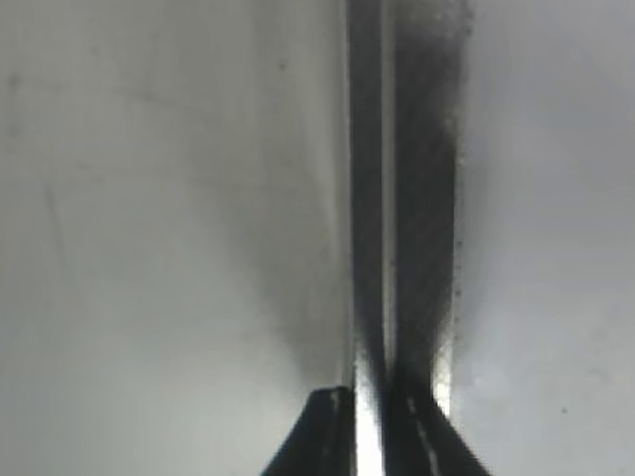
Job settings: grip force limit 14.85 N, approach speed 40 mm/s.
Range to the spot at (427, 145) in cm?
11.0

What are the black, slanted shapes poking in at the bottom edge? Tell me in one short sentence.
They look like the tips of the gripper's own fingers.

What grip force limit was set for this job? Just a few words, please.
14.85 N

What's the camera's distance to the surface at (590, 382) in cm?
12.3

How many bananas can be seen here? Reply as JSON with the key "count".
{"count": 0}

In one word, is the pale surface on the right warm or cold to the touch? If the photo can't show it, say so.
Unknown

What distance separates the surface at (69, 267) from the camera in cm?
11.8

